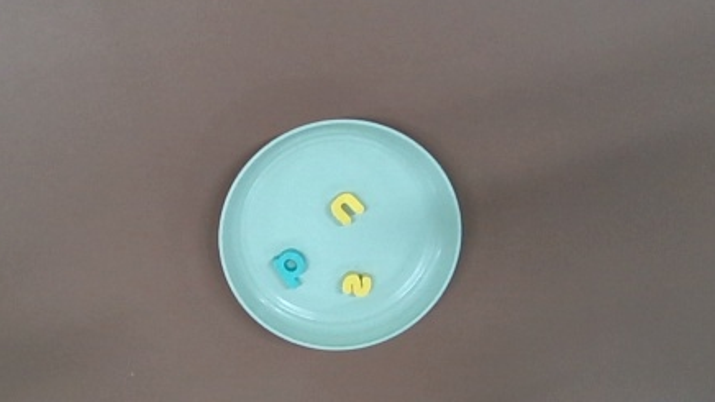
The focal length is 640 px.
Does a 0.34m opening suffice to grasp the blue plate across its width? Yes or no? yes
